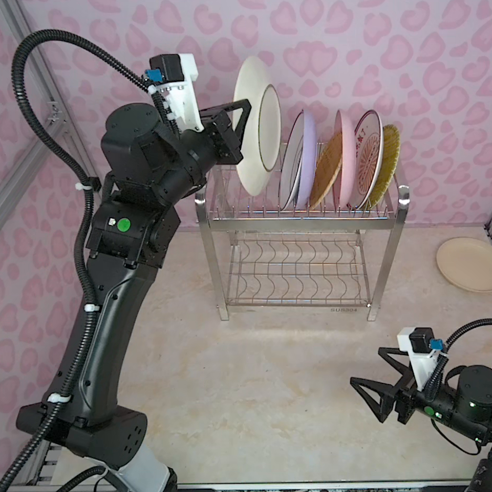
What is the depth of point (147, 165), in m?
0.425
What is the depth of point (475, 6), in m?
0.811
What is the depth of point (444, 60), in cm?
88.7
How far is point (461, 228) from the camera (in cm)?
124.0
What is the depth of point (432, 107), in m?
0.976
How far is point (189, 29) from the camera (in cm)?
84.3
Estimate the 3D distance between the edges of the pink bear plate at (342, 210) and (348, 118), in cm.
16.8
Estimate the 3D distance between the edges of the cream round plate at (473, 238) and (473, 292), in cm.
19.5
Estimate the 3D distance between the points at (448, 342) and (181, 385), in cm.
61.7
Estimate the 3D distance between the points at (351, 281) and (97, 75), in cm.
79.0
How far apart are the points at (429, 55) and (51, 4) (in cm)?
80.0
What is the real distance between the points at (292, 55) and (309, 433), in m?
0.836
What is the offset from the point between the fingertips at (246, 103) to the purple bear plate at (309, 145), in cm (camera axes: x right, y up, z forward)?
10.0, -2.1, 13.2
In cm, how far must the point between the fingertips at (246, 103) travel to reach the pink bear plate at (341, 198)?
26.5
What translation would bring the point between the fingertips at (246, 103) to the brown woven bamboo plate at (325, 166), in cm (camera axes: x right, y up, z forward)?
14.6, -1.9, 29.6
